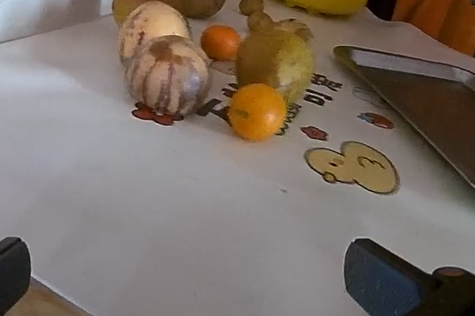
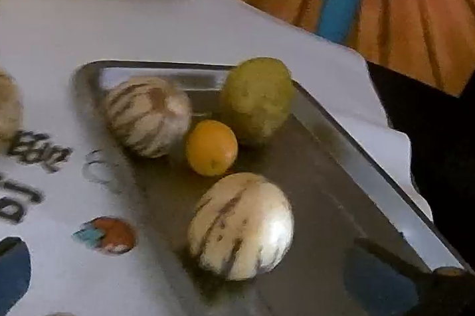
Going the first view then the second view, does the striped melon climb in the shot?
No
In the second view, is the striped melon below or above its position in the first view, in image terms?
Below
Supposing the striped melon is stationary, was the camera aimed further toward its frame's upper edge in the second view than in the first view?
Yes
